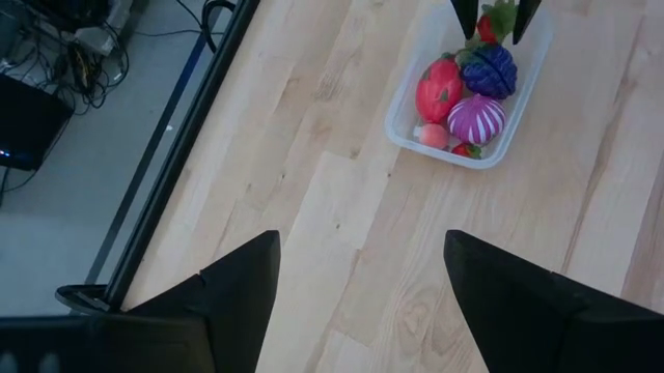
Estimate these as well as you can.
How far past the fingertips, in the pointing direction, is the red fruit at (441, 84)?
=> 26.6 centimetres.
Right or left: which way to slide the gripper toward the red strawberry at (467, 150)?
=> Right.
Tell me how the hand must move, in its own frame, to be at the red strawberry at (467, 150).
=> 12.4 centimetres right / 2.4 centimetres down / 23.7 centimetres forward.
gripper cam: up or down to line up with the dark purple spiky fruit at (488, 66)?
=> Up.
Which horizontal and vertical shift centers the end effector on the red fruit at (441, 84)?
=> 9.9 centimetres right / 3.9 centimetres up.
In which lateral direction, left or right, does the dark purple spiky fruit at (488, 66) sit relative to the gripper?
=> Right.
